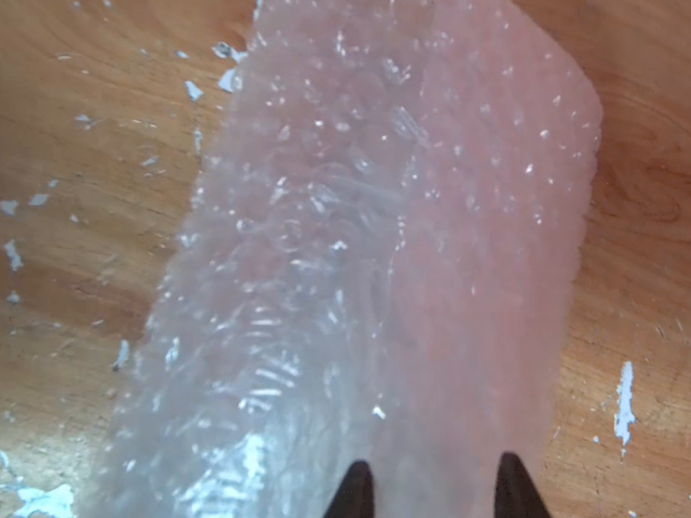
In camera coordinates, the spot at (67, 230) has a depth of 6.6 inches.
The spot at (54, 218) appears at a camera distance of 6.6 inches.
The 3D distance between the spot at (148, 48) and the spot at (619, 367) comes to 7.4 inches.
